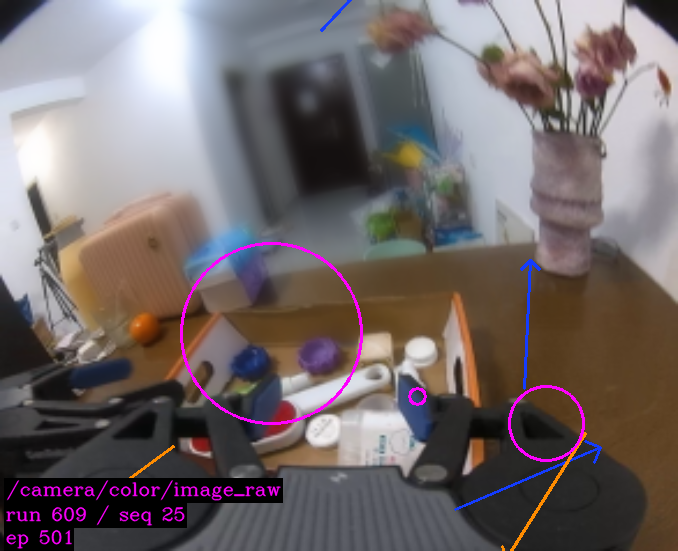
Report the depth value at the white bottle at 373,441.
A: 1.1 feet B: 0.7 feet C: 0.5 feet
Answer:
B
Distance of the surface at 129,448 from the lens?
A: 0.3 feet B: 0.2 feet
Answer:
B
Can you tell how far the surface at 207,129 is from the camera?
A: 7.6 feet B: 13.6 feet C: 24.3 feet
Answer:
A
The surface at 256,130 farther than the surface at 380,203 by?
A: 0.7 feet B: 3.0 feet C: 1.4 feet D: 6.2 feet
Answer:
B
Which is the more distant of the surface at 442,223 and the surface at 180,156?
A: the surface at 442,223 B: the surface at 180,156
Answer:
B
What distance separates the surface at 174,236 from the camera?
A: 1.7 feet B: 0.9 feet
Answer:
A
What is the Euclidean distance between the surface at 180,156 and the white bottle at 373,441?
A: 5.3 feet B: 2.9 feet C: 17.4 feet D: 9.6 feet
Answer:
D
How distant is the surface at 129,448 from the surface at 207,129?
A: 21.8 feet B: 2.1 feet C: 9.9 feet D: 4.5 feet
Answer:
C
